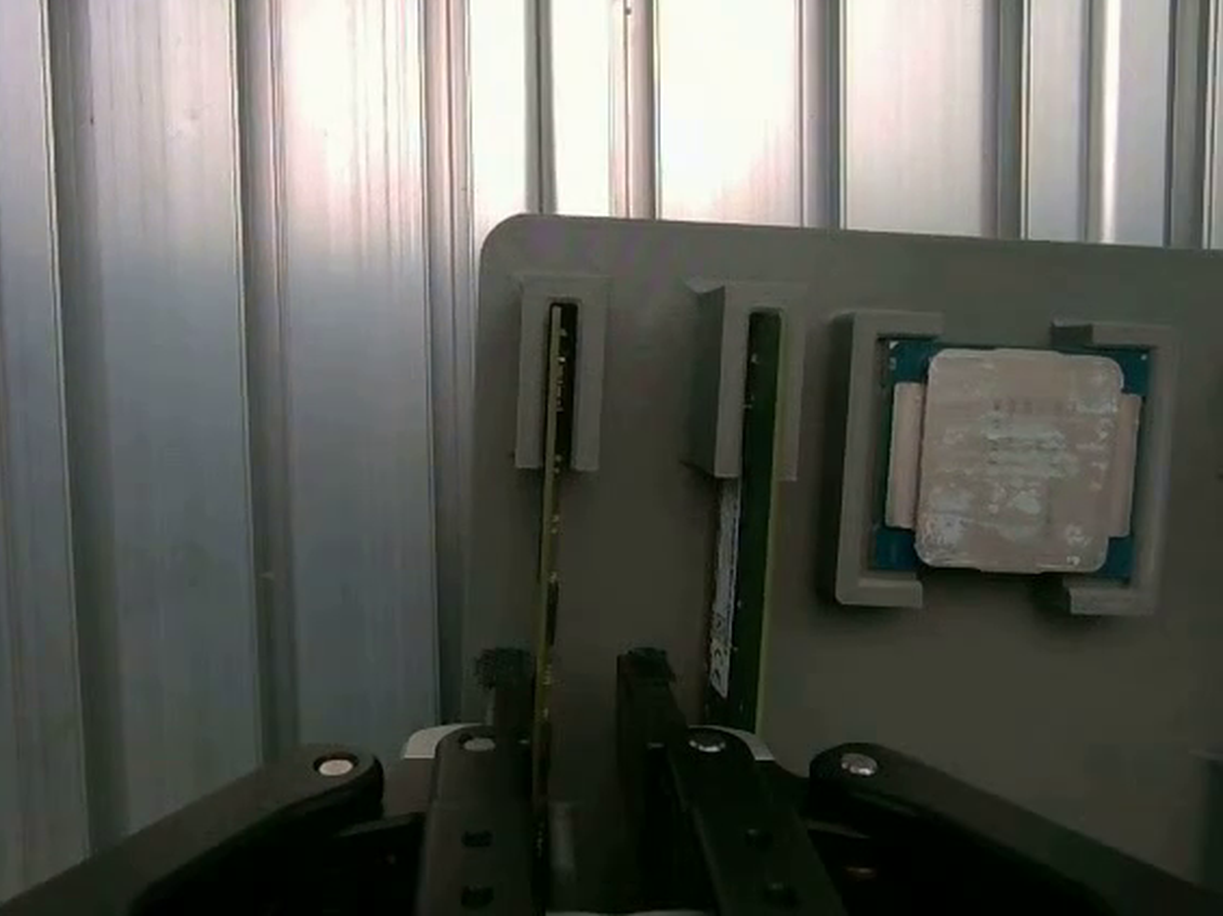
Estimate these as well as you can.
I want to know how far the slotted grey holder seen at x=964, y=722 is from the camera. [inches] approx. 7.0 in
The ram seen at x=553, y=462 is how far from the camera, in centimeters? approx. 15.0 cm
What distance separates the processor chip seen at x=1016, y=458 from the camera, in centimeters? approx. 16.2 cm
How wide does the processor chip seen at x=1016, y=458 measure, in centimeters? approx. 3.8 cm
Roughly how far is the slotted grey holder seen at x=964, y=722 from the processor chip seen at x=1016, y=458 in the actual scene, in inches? approx. 2.3 in
